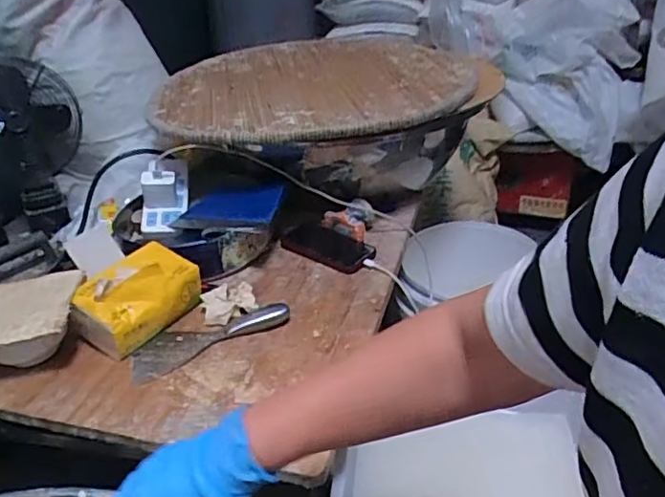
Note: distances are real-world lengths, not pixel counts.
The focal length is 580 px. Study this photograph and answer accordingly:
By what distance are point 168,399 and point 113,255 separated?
291 mm

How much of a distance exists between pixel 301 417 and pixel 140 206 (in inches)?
27.40

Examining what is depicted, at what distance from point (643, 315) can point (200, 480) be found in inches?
12.96

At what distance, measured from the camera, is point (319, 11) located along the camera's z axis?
168.8 cm

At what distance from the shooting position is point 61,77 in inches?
42.30

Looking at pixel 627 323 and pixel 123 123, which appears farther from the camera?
pixel 123 123

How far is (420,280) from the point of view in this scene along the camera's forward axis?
1.104 meters

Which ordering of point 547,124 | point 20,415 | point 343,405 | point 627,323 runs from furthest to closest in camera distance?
point 547,124, point 20,415, point 343,405, point 627,323

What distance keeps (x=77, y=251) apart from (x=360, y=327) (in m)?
0.432

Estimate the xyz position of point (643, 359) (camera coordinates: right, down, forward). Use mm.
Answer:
(137, 49, 255)

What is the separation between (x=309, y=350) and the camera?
75.8cm

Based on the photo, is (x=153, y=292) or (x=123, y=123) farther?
(x=123, y=123)

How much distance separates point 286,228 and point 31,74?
574mm

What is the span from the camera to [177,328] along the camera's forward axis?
80.7 centimetres

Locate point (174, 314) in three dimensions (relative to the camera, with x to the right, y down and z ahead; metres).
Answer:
(-0.223, 0.094, 0.813)

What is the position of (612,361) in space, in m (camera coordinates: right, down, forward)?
(0.132, 0.053, 0.272)

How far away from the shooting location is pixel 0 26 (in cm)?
105.5

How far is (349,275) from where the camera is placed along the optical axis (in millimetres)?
900

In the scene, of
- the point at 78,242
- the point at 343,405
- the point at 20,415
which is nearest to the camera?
the point at 343,405

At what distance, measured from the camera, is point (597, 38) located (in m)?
1.640

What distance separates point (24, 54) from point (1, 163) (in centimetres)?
24.2

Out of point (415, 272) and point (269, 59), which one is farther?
point (269, 59)

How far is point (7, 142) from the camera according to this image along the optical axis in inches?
40.79
